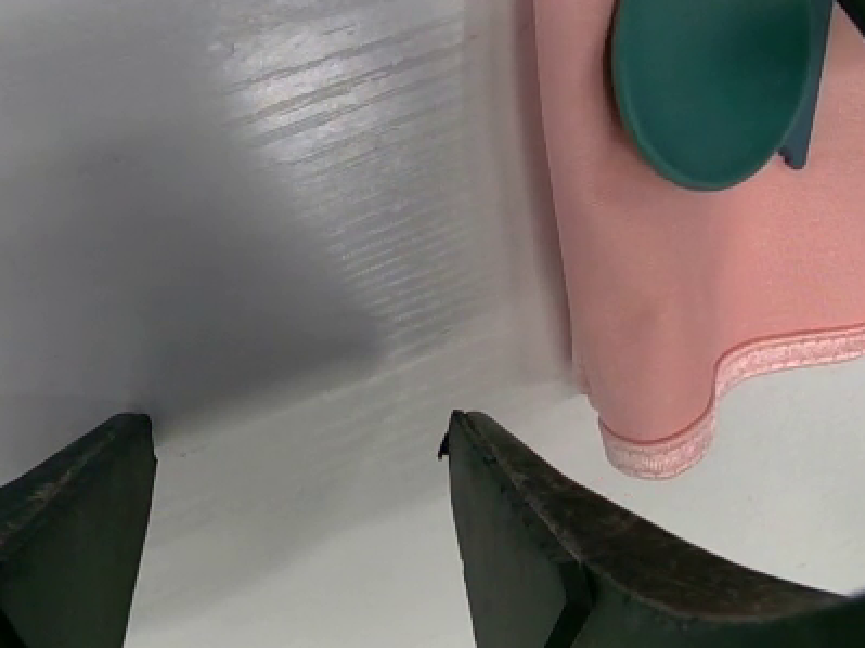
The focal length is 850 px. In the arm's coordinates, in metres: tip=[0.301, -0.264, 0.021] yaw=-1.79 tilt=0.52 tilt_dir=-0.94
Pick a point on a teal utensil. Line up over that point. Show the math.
Teal utensil: at (718, 50)
Where the gripper would land: (277, 392)
Error right in the picture ~ 0.069 m
Error up in the picture ~ 0.061 m
Picture right, in the arm's axes = (cos(yaw), sin(yaw)) = (cos(-1.79), sin(-1.79)) = (-0.217, -0.976)
Picture up, in the arm's axes = (-sin(yaw), cos(yaw)) = (0.976, -0.217)
Move = error right * picture right + error up * picture up = 0.069 * (-0.217, -0.976) + 0.061 * (0.976, -0.217) = (0.045, -0.081) m
Goal = tip + move = (0.301, -0.264) + (0.045, -0.081) = (0.346, -0.345) m
Distance to move = sqrt(0.045**2 + (-0.081)**2) = 0.093 m
Lined up before the move (within 0.02 m)? 0.093 >= 0.02, so no
